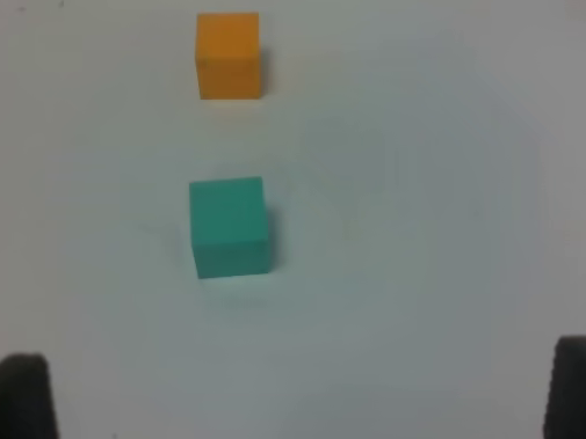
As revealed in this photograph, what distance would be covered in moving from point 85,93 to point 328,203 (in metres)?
0.184

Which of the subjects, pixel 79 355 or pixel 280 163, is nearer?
pixel 79 355

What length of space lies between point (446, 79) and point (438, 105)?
1.04 inches

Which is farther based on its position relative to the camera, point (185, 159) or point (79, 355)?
point (185, 159)

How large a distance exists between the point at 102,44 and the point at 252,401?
0.282m

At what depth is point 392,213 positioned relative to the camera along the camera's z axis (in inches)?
16.82

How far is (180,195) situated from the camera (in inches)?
16.88

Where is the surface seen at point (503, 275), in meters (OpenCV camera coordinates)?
(0.119, 0.031, 0.407)

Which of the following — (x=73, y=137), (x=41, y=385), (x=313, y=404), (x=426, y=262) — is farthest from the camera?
(x=73, y=137)

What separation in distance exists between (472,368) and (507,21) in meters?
0.279

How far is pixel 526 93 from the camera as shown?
1.598ft

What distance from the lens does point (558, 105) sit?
1.579 feet

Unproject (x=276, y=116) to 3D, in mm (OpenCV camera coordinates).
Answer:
(-11, -69, 468)

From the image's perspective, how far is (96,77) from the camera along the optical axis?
482 mm

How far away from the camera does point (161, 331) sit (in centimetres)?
37.8

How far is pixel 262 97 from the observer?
476 mm

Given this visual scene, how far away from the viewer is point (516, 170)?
45.0 centimetres

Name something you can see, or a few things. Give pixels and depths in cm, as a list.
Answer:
- teal-green cube (230, 227): 36.9 cm
